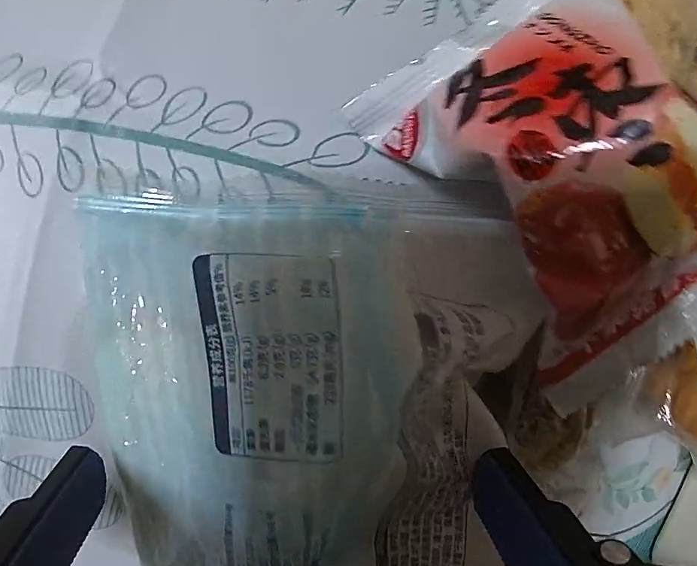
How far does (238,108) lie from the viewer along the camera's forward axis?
0.420 feet

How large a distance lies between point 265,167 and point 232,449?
0.08 meters

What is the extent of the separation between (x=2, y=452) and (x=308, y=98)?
150 mm

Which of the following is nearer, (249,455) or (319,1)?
(249,455)

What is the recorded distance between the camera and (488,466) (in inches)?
4.08

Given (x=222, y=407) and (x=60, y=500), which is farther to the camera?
(x=222, y=407)

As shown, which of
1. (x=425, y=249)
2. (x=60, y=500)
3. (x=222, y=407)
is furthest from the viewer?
(x=425, y=249)

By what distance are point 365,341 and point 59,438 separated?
0.10m

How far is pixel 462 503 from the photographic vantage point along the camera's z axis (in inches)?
4.40

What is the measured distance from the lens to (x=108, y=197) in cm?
11.7

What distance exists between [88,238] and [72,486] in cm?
6.5

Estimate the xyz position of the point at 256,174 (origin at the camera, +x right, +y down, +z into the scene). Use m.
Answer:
(-0.026, -0.032, 0.131)

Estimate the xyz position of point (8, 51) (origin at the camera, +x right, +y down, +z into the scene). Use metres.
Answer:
(-0.104, -0.078, 0.105)

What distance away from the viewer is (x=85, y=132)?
0.378 feet

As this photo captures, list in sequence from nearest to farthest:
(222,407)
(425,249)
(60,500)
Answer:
(60,500) < (222,407) < (425,249)

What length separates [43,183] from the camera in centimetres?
11.2

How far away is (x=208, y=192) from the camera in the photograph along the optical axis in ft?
0.42

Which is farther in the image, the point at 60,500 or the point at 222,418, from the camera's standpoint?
the point at 222,418

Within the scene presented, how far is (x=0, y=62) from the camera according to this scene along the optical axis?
104 millimetres

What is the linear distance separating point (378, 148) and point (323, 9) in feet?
0.17

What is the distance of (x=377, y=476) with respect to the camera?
0.354ft

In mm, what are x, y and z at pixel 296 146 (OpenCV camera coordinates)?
(-15, -41, 134)

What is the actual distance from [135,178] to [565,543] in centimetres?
13.9
